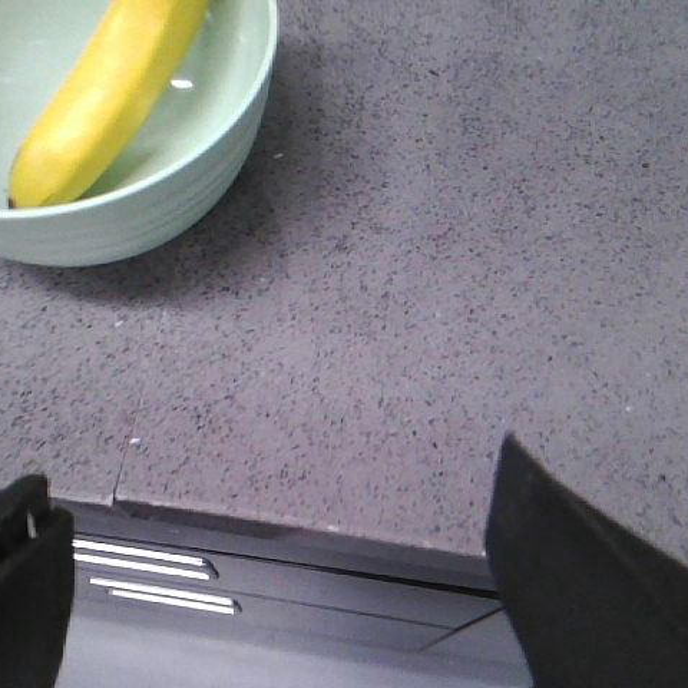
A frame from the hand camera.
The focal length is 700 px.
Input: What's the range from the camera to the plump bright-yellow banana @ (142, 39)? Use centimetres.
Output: 33 centimeters
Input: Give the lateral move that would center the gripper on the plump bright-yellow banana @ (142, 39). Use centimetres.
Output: Left by 6 centimeters
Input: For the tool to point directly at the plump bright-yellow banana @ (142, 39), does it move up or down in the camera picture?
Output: Up
